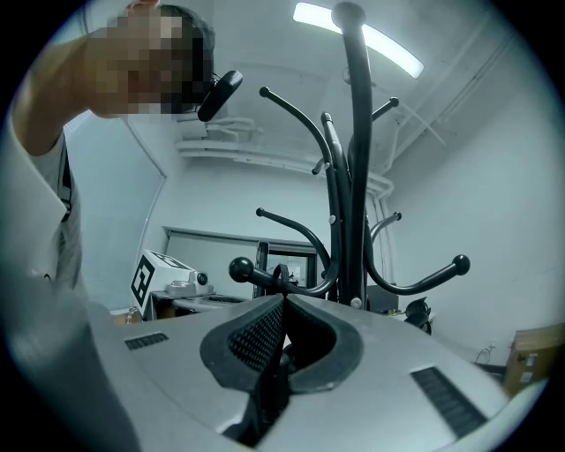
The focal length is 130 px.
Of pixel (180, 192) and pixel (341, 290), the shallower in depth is pixel (341, 290).
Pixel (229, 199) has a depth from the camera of 1.79 m.
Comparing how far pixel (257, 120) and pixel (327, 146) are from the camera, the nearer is pixel (327, 146).
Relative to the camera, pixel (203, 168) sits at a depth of 1.89 m.
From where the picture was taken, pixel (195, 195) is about 1.72 m away.
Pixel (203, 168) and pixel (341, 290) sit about 2.47 m from each other.
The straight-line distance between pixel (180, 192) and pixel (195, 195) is 0.27 m.
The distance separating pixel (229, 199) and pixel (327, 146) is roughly 1.82 m.
